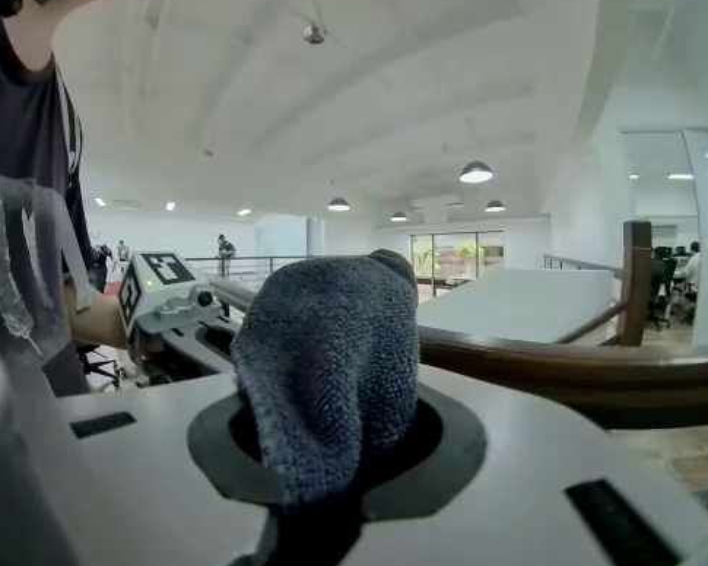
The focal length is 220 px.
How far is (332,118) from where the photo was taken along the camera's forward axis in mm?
3172

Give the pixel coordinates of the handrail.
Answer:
(609, 372)

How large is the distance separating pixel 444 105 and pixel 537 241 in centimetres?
492.1

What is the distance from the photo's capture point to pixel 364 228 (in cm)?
725.6

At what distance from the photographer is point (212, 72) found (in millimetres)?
1820

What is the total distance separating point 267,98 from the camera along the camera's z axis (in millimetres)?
2546

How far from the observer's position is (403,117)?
305.9 centimetres

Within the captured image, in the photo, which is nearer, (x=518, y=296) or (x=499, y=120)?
(x=518, y=296)

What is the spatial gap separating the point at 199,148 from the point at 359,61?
12.281 ft

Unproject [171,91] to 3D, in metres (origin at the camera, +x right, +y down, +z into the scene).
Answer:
(-2.737, -2.766, 1.924)

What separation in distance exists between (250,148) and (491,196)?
20.933 ft

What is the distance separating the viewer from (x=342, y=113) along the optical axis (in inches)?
119.06

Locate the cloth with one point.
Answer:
[326,366]

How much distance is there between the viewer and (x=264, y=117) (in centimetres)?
299.2

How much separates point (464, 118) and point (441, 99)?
65.4 cm

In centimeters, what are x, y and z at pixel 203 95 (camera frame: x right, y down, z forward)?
(-229.6, -277.9, 220.5)

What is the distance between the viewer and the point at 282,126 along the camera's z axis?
3291 mm

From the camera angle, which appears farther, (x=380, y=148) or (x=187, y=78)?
(x=380, y=148)
